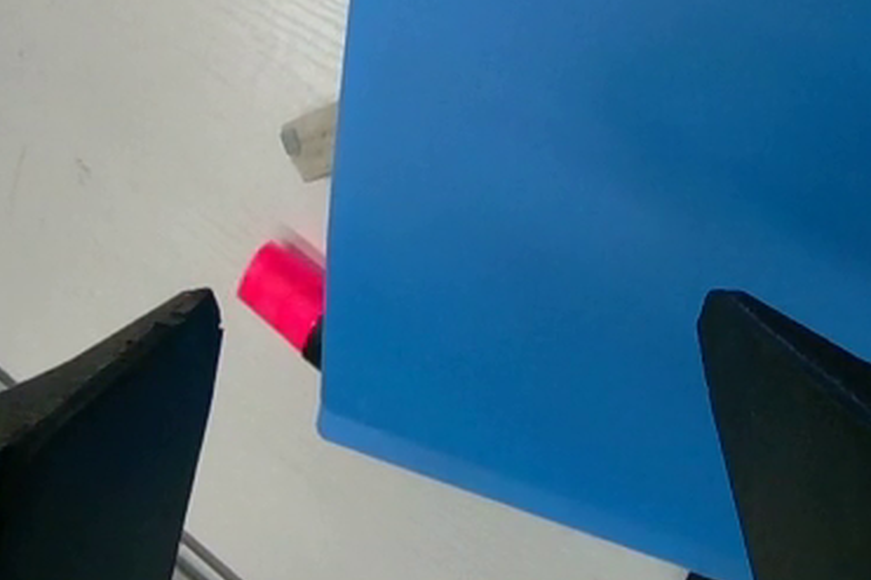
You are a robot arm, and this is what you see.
Say someone nudges the blue folder at (764, 24) straight toward the middle of the picture. Would it slide left or right?
left

If the blue folder at (764, 24) tows the pink highlighter at (275, 287) behind it, which way is the pair heading in the image, right or left?
right

